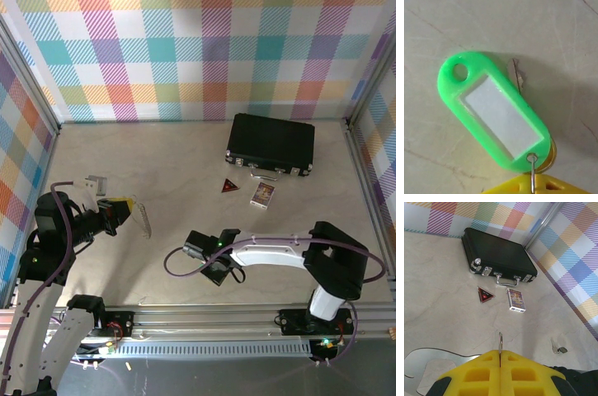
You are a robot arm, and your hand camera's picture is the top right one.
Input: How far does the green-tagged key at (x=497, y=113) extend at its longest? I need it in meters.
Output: 0.051 m
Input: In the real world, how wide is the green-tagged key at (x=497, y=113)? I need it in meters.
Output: 0.022 m
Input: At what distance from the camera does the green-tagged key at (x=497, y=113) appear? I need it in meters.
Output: 0.086 m
